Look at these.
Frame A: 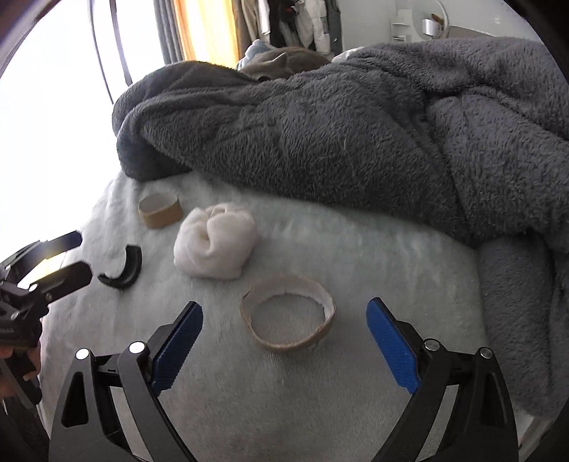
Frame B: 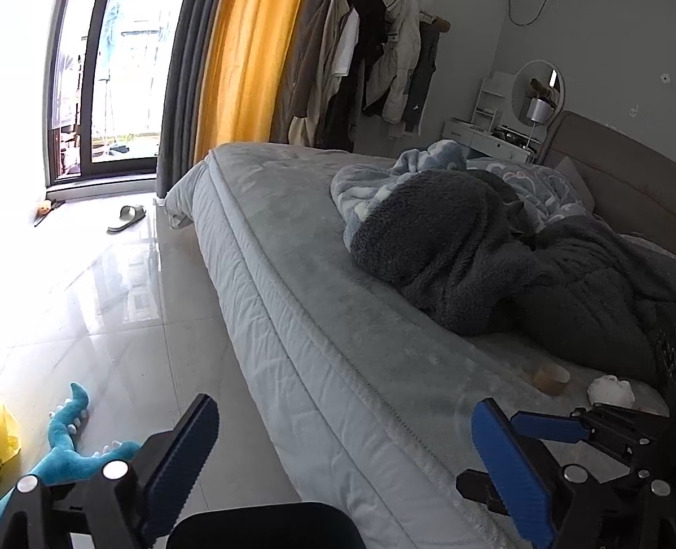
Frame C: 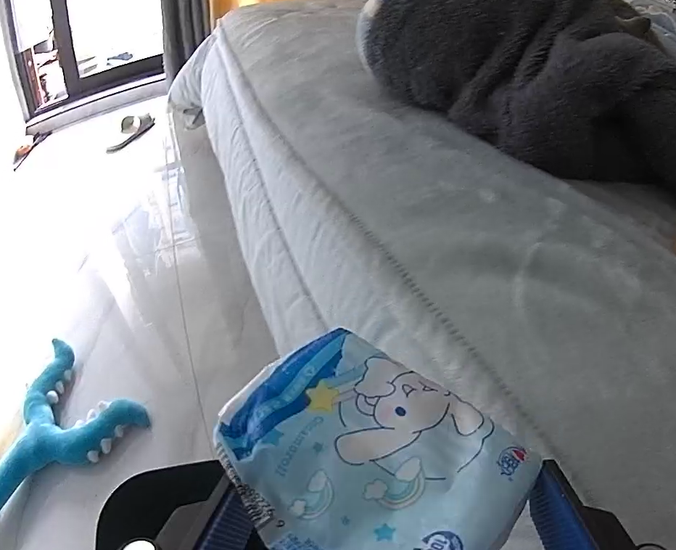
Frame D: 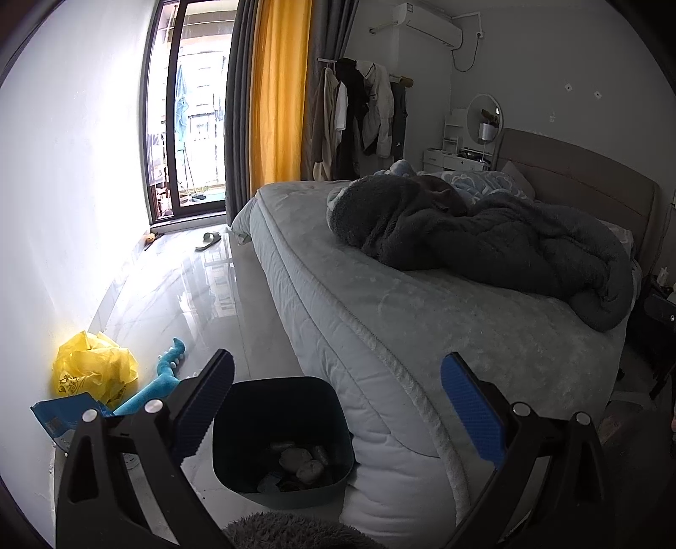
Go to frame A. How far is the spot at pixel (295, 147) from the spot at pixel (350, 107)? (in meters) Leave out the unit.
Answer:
0.069
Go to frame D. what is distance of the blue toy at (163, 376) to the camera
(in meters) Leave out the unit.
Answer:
0.663
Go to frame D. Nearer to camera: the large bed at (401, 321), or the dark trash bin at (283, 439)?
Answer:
large bed
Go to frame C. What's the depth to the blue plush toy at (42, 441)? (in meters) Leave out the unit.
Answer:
0.558
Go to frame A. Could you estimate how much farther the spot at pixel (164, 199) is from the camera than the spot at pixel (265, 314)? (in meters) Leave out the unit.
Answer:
0.082
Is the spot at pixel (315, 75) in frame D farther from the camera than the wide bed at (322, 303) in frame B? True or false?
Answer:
true
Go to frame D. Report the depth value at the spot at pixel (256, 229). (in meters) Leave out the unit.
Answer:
1.031
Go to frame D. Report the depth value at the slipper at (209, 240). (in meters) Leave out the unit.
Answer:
1.642
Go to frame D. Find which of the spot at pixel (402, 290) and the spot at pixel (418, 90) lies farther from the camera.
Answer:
spot at pixel (418, 90)
